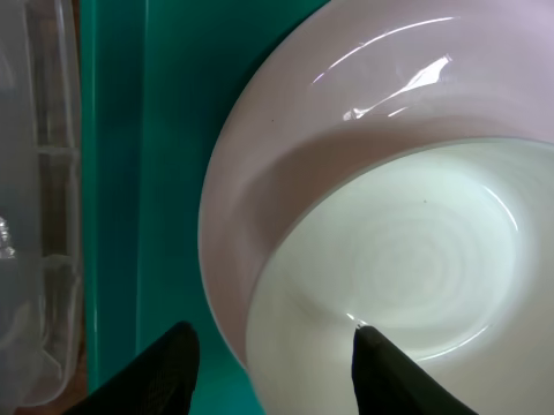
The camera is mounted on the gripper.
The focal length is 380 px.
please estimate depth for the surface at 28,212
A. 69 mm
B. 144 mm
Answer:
B
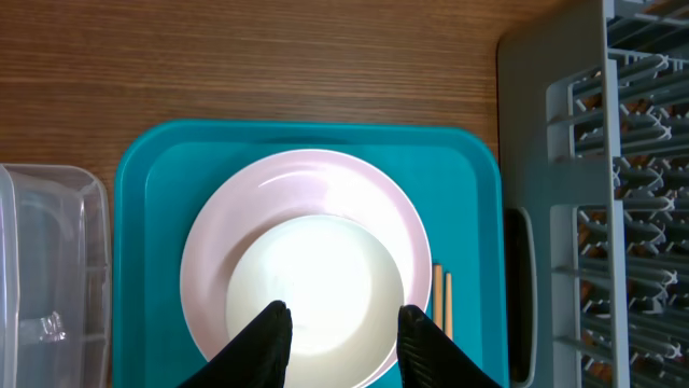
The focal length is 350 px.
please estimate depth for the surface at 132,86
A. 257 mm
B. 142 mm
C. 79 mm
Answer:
A
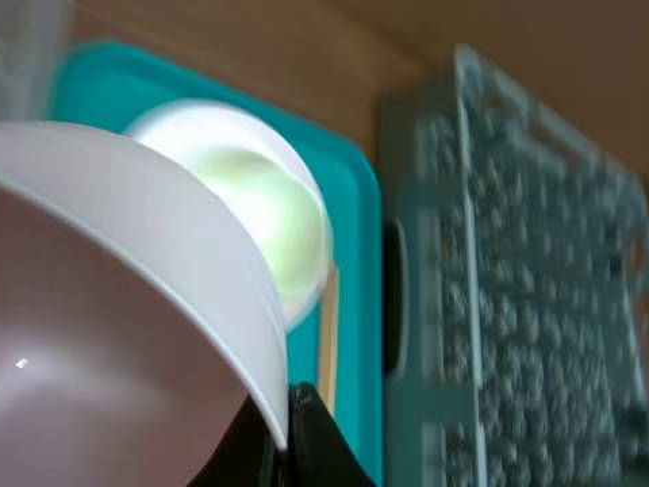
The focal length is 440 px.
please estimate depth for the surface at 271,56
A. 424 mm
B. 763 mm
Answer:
A
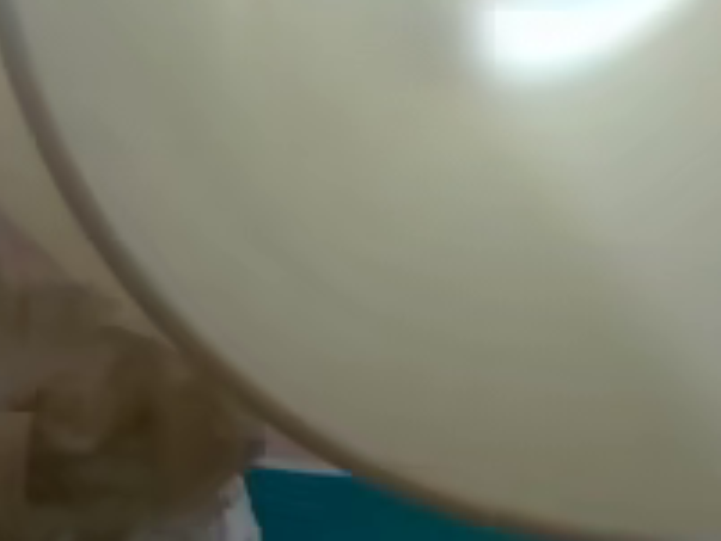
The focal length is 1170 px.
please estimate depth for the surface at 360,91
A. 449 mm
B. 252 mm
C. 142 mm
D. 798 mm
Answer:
C
